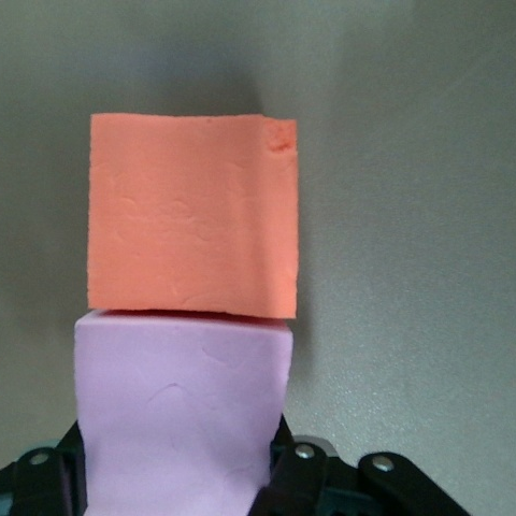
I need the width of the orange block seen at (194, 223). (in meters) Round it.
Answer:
0.06 meters
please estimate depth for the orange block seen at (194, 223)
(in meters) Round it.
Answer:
0.12 meters
